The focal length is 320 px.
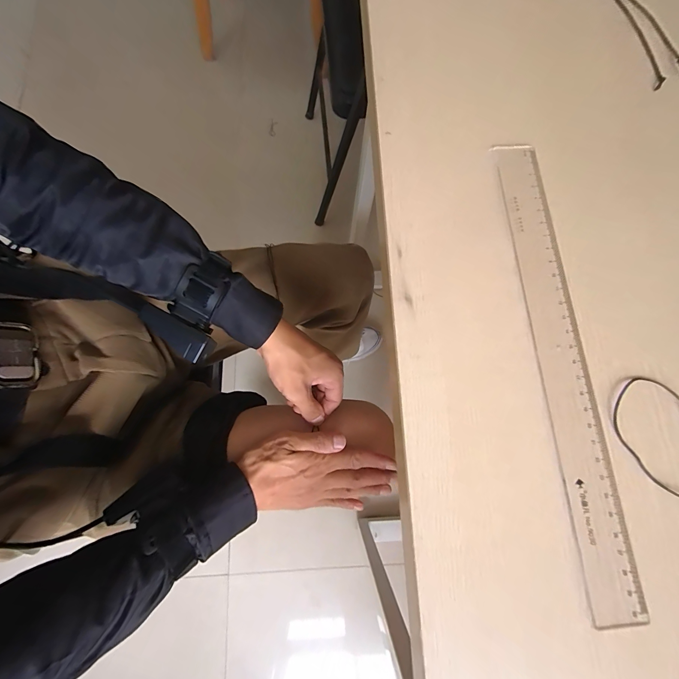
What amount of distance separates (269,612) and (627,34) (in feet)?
3.645

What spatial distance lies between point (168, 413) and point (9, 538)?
160mm

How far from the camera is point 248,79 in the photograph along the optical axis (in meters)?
1.264

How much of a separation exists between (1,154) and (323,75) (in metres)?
0.905

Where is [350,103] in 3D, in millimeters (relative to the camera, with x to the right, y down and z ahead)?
(23, -485, 660)

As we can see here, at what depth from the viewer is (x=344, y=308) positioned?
49.2 cm

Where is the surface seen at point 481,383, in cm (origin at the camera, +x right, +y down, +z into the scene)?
(8.8, 2.7, 19.8)

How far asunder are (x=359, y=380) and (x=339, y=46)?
737mm

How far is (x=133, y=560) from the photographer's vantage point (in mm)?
257

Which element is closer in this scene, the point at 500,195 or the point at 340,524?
the point at 500,195

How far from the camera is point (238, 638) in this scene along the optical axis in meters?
0.741

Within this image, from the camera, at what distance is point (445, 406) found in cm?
19.4

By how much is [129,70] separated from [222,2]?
645 millimetres

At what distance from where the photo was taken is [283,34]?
110.1 centimetres

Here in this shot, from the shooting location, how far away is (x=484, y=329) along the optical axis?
205mm

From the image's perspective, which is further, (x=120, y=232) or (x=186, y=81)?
(x=186, y=81)

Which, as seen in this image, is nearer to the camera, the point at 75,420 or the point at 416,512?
the point at 416,512

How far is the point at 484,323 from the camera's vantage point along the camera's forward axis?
0.677 ft

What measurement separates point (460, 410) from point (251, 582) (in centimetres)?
82.6

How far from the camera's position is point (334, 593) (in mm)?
742

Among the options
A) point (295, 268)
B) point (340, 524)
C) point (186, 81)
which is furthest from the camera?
point (186, 81)

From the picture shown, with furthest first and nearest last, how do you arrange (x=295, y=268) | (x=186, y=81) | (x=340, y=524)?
(x=186, y=81), (x=340, y=524), (x=295, y=268)

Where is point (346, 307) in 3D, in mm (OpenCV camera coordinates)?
(11, -49, 491)
